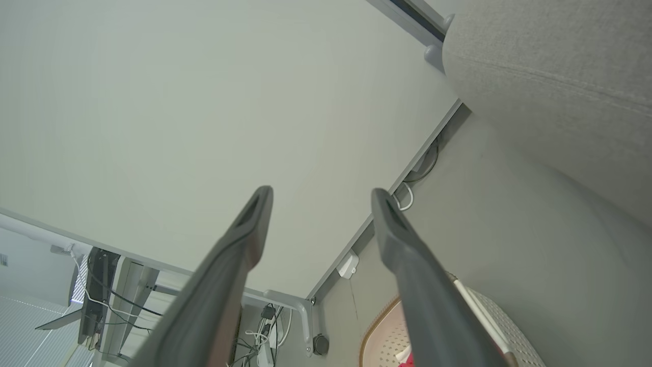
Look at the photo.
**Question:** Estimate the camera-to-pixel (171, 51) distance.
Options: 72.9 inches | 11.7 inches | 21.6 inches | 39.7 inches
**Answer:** 21.6 inches

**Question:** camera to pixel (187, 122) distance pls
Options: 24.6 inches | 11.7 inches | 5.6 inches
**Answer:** 24.6 inches

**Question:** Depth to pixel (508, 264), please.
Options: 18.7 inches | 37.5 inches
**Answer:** 18.7 inches

